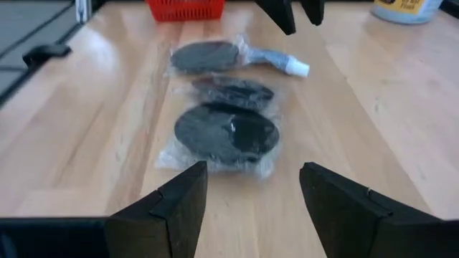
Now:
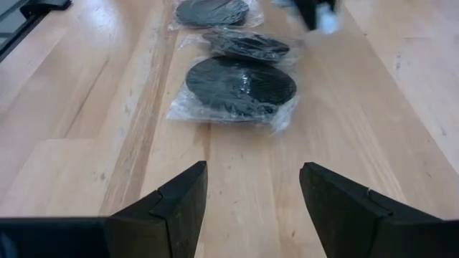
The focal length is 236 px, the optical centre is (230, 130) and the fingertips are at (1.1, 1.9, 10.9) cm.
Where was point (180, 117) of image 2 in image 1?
[167, 165]
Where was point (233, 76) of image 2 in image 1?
[220, 124]
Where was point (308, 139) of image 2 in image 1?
[292, 184]
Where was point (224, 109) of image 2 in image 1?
[210, 157]
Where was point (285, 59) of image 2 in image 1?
[270, 106]
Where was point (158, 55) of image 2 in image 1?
[150, 101]
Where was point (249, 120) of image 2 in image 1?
[234, 169]
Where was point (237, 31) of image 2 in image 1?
[225, 78]
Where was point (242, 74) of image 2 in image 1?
[228, 121]
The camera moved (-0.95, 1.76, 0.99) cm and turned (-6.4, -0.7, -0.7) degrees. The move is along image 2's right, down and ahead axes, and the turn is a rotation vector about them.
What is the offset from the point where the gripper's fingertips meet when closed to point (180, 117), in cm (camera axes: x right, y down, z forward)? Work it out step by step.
In image 1: (167, 165)
Lens distortion: small
Corrected for the turn = (167, 165) rotated by (6.4, 0.7, 0.7) degrees = (170, 138)
Parallax in y = 138 - 117 = 21 px
Pixels from centre = 138 - 130 = 8 px
Depth = (focal length * move down - pixels from centre * move ahead) / parallax = (236 * 1.76 - 8 * 0.99) / 21 = (415.36 - 7.92) / 21 = 407.44 / 21 = 19.4 cm
Right of the camera = (x - centre x) * depth / focal length = (180 - 230) * 19.4 / 236 = -4.1 cm
Down from the camera = (y - centre y) * depth / focal length = (117 - 130) * 19.4 / 236 = -1.1 cm
From the fingertips = (right, down, depth) - fingertips = (-4.1, -1.1, 19.4) - (1.1, 1.9, 10.9) = (-5.2, -3.0, 8.5) cm
Between the fingers? no
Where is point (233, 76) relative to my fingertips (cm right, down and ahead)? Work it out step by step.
In image 1: (220, 124)
Lens distortion: small
Corrected for the turn = (220, 124) rotated by (6.4, 0.7, 0.7) degrees = (223, 97)
Parallax in y = 97 - 76 = 21 px
Pixels from centre = 97 - 130 = -33 px
Depth = (focal length * move down - pixels from centre * move ahead) / parallax = (236 * 1.76 - (-33) * 0.99) / 21 = (415.36 - (-32.67)) / 21 = 448.03 / 21 = 21.3 cm
Right of the camera = (x - centre x) * depth / focal length = (233 - 230) * 21.3 / 236 = 0.3 cm
Down from the camera = (y - centre y) * depth / focal length = (76 - 130) * 21.3 / 236 = -4.9 cm
From the fingertips = (right, down, depth) - fingertips = (0.3, -4.9, 21.3) - (1.1, 1.9, 10.9) = (-0.8, -6.8, 10.4) cm
Between the fingers? no
